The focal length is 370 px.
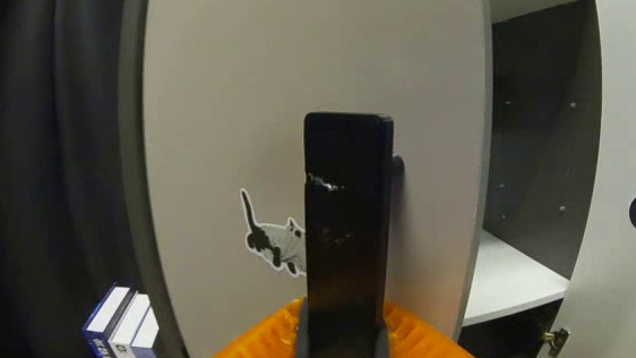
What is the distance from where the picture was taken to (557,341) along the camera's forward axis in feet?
1.30

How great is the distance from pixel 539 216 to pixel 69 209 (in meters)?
0.91

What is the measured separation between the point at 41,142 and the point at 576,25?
0.98 m

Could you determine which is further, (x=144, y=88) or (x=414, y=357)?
(x=144, y=88)

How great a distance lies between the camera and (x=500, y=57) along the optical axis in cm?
53.3

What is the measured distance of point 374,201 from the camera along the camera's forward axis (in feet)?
0.33

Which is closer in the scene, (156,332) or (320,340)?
(320,340)

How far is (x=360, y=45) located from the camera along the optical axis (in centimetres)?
12.3

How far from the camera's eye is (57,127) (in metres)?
0.62

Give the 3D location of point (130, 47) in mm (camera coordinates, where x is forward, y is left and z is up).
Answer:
(234, 146, 110)

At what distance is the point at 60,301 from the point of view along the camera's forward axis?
61.6 centimetres

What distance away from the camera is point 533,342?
0.46 metres

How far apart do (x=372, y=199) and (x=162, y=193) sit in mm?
197

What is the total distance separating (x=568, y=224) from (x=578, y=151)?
0.381ft

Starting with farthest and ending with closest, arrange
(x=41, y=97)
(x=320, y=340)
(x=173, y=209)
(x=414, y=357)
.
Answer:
(x=41, y=97)
(x=173, y=209)
(x=320, y=340)
(x=414, y=357)

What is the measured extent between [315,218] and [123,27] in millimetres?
239

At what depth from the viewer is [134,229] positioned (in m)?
0.27

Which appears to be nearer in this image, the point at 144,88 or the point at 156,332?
the point at 144,88

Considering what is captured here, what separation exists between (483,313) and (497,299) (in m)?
0.04

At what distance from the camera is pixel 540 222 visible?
1.548 ft

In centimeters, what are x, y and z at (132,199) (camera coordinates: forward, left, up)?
(26.5, 14.9, -2.2)

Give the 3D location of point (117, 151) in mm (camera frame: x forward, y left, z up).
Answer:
(668, 418, 55)

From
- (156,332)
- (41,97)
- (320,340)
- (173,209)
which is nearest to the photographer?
(320,340)
